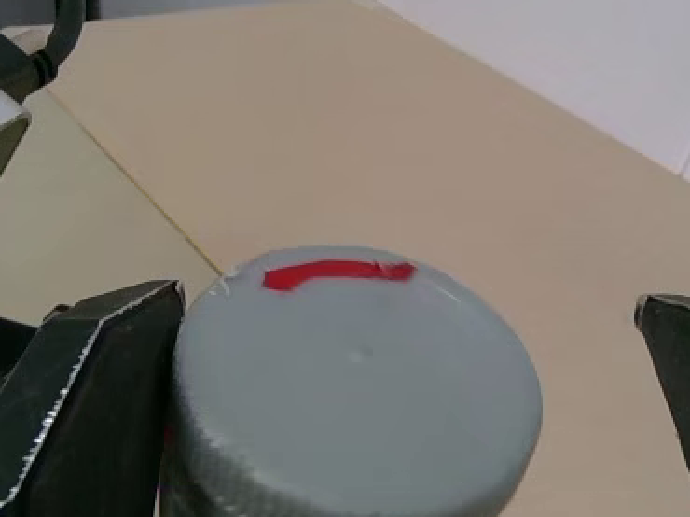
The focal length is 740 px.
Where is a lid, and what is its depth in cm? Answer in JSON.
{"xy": [353, 402], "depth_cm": 8.1}
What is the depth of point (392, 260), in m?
0.102
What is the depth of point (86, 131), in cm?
51.8
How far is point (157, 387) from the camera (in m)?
0.081
